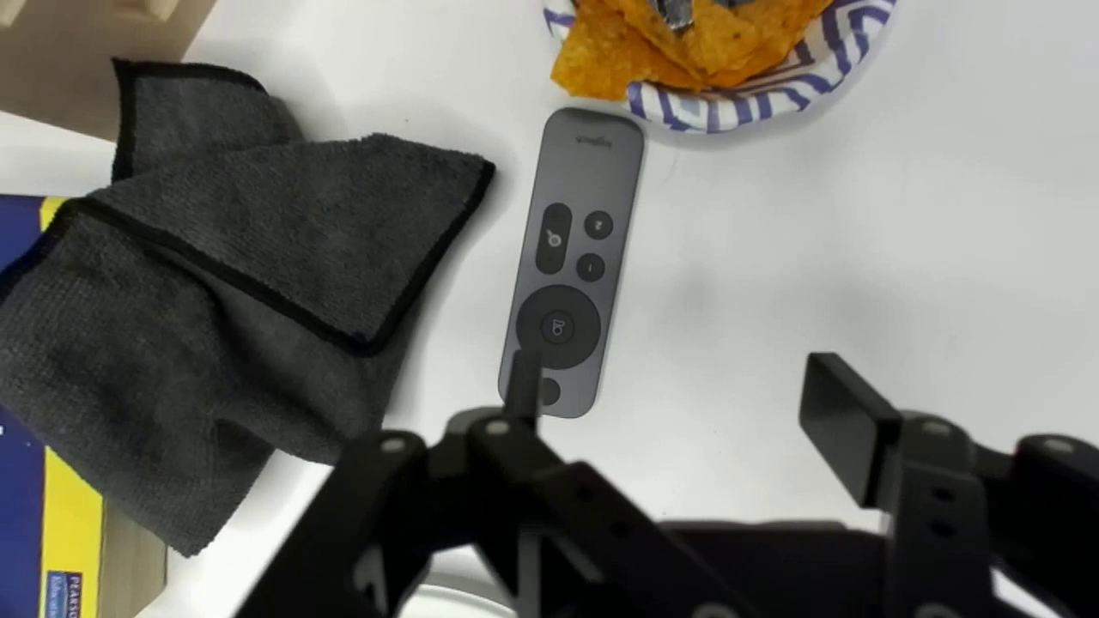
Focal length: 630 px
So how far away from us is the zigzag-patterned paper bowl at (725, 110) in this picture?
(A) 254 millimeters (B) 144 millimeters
(A) 254 millimeters
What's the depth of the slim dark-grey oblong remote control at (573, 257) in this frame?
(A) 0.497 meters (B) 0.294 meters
(B) 0.294 meters
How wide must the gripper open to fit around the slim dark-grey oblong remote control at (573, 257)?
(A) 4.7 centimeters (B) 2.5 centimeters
(A) 4.7 centimeters
